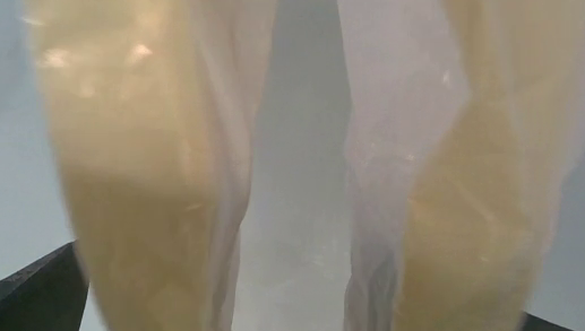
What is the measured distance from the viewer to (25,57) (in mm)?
481

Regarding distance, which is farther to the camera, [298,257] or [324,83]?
[324,83]

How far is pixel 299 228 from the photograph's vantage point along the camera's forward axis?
402 mm

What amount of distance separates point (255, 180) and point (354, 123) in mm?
101

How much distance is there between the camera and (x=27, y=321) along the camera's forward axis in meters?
0.096

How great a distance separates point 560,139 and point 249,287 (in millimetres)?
276

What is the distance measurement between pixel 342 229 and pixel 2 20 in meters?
0.421

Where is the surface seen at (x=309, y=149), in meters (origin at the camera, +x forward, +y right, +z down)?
(0.428, 0.013, -0.013)

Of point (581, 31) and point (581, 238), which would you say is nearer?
point (581, 238)

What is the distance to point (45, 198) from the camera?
1.383 feet

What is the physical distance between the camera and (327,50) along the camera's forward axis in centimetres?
46.4

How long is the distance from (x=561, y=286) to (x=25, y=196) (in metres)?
0.450

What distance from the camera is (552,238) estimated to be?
390 millimetres

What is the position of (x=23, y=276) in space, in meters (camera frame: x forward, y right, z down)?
(0.102, -0.061, 0.025)

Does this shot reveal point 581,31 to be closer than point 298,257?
No

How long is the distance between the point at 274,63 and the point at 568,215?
27.1 centimetres

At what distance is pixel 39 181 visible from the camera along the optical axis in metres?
0.429

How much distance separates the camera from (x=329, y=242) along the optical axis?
397 mm

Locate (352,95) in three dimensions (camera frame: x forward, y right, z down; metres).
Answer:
(0.454, 0.052, -0.062)

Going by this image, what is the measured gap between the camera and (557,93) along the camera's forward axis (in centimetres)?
43.4

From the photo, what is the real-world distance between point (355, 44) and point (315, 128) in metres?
0.091
